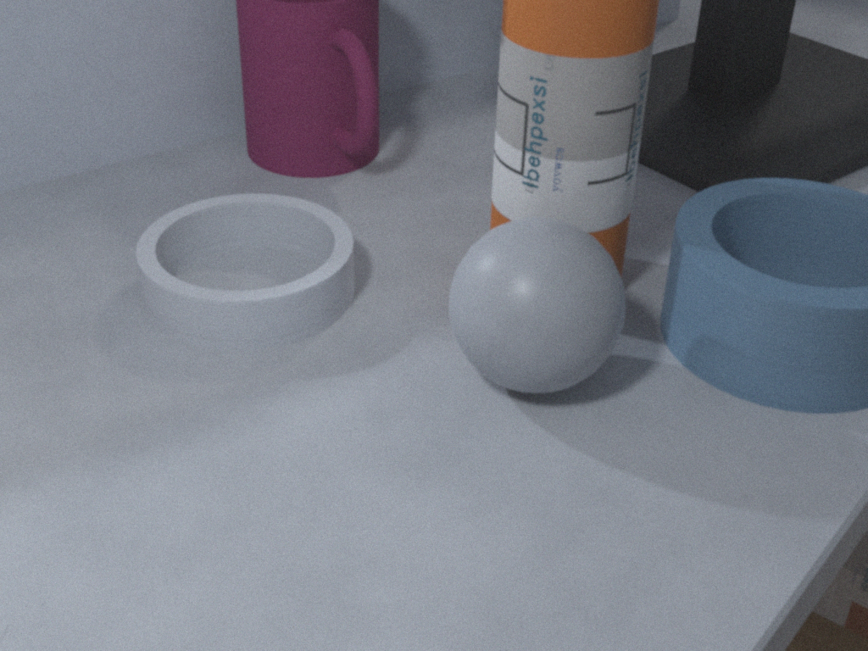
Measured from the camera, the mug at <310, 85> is 22.1 inches away.
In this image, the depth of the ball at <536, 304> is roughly 15.7 inches.
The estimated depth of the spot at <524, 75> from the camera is 17.1 inches.
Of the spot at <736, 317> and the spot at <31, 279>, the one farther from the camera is the spot at <31, 279>.
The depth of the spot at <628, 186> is 18.3 inches.
